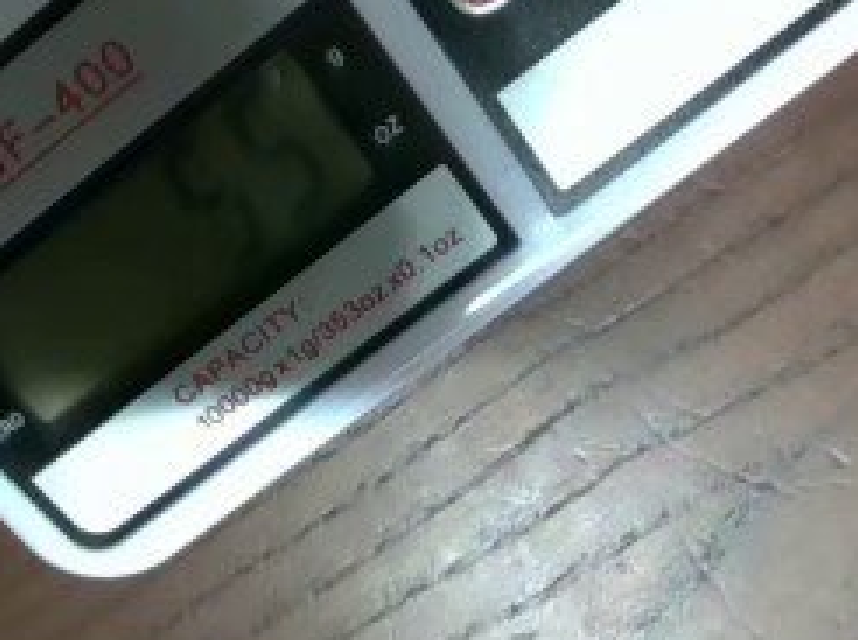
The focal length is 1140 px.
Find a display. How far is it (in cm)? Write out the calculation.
Location: (225, 201)
Edges: (113, 183), (215, 321)
Span in pixels = sqrt((215 - 113)^2 + (321 - 183)^2) = 172 px
Real span: about 2.1 cm
Depth = focal length * real span / span in pixels = 1140 * 2.1 / 172 = 13.9 cm
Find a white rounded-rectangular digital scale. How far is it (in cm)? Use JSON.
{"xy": [162, 82], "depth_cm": 13.0}
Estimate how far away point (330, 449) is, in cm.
16.3
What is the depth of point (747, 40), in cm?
13.4
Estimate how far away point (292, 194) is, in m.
0.136
